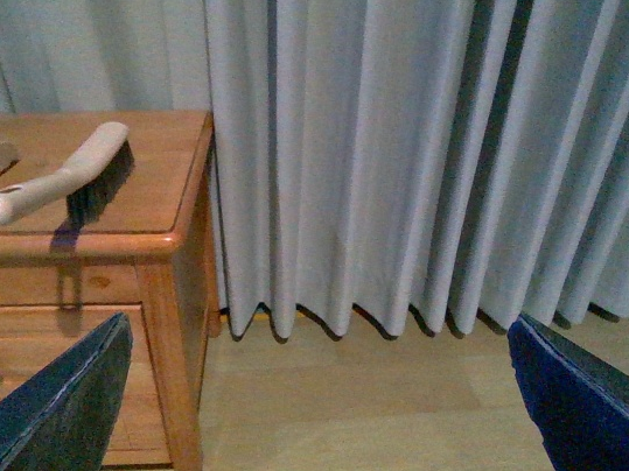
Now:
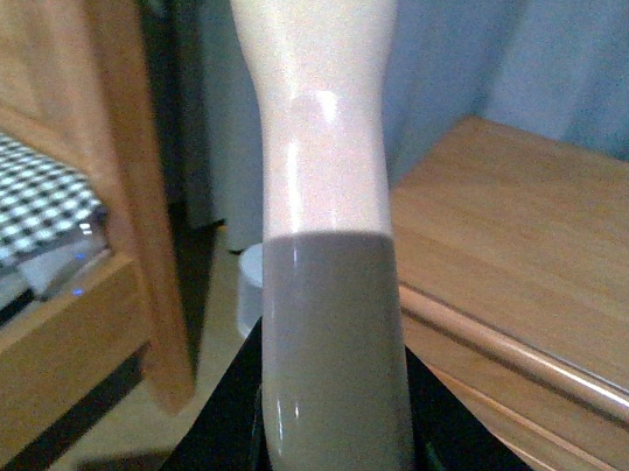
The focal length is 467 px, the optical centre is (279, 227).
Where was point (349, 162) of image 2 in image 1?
out of view
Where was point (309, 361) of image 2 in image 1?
out of view
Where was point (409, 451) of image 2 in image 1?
on the gripper
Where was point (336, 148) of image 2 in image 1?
out of view
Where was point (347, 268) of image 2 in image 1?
out of view
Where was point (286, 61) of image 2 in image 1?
out of view
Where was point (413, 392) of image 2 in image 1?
on the gripper
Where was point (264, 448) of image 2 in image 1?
on the gripper
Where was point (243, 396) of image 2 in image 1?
on the gripper
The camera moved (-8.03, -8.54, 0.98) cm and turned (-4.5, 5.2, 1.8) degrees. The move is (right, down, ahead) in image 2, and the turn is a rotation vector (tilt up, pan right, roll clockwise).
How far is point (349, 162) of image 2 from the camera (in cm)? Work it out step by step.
In image 1: out of view, so can't triangulate
Estimated depth ≈ 8.0 cm
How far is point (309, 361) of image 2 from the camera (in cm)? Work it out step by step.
In image 1: out of view, so can't triangulate
Estimated depth ≈ 6.8 cm
